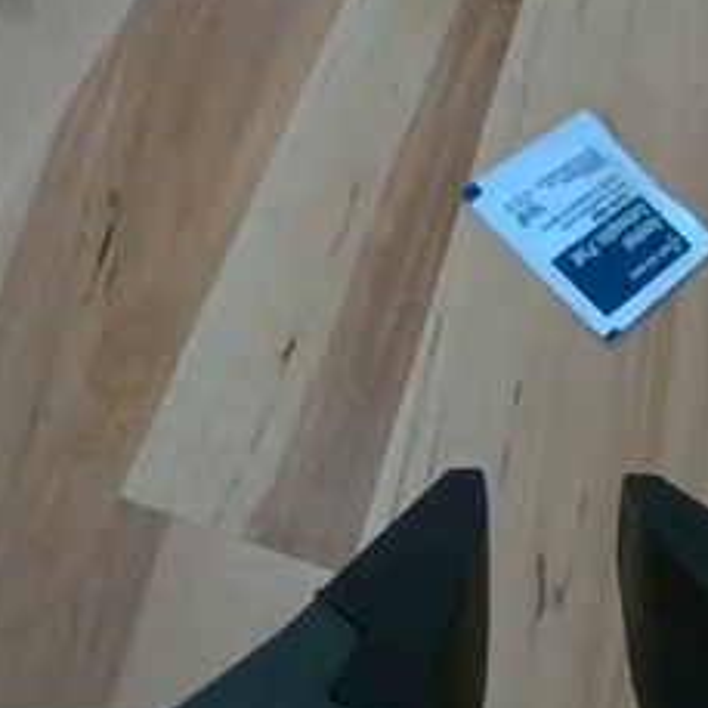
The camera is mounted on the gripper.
(1) how wide is the square packet, more than 9 centimetres?
(A) Yes
(B) No
Solution: B
(2) The square packet is how far from the camera?
(A) 14.0 centimetres
(B) 24.7 centimetres
Solution: B
